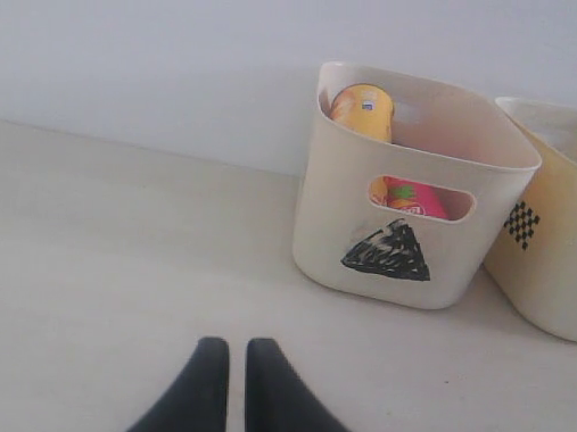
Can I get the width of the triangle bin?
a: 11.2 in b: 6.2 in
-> b
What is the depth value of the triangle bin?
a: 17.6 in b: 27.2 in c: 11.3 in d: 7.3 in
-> a
